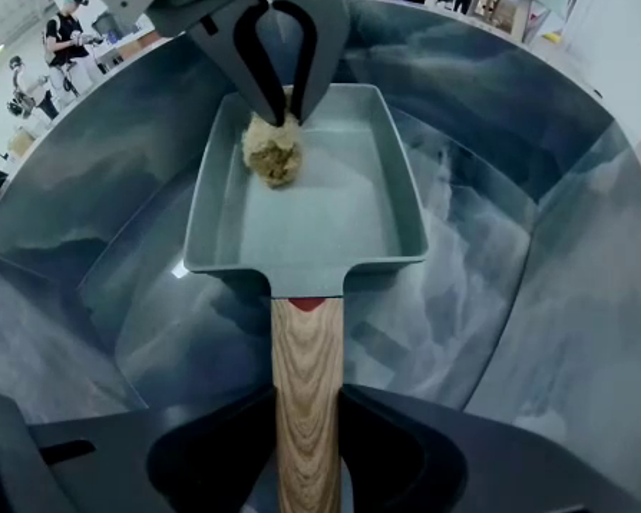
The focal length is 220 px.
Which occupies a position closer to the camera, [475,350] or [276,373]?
[276,373]

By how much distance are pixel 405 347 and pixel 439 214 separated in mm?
122

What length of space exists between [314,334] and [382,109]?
21.1 cm

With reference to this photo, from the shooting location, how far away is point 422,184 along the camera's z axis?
197 mm

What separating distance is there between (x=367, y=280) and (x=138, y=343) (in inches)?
7.59

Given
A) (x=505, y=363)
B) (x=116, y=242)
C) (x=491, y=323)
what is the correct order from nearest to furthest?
(x=505, y=363), (x=491, y=323), (x=116, y=242)

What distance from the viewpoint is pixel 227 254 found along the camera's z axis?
16.4cm

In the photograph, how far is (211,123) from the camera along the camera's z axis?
0.201 metres

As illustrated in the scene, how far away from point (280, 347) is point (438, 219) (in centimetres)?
16.8

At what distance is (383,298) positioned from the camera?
15.4 cm

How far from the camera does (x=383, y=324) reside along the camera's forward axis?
14.6cm

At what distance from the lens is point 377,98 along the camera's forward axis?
0.196 meters

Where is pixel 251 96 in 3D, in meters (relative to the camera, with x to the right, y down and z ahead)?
(-0.049, -0.119, 0.139)

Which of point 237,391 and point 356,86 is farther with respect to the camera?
point 356,86

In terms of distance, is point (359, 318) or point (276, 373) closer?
point (276, 373)

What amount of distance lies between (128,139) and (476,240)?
321mm

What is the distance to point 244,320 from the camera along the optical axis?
0.478 ft

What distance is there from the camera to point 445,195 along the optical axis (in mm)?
193

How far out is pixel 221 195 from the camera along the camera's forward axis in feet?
0.598

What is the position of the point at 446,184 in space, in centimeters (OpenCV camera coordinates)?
(12.5, -7.4, 19.9)

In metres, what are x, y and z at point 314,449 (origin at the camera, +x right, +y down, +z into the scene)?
(-0.002, 0.089, 0.078)

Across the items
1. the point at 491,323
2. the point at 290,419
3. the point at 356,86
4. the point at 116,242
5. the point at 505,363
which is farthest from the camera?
the point at 356,86

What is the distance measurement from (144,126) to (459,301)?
0.305 m
